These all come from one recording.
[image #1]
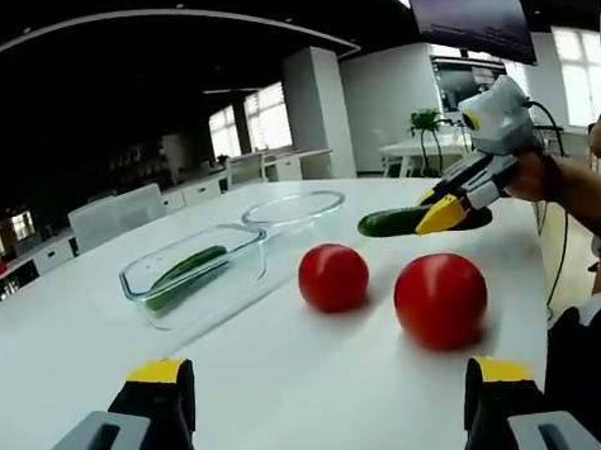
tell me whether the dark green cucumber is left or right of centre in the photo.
Right.
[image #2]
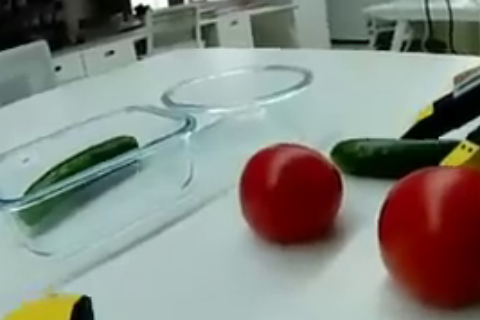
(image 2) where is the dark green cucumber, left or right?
Left.
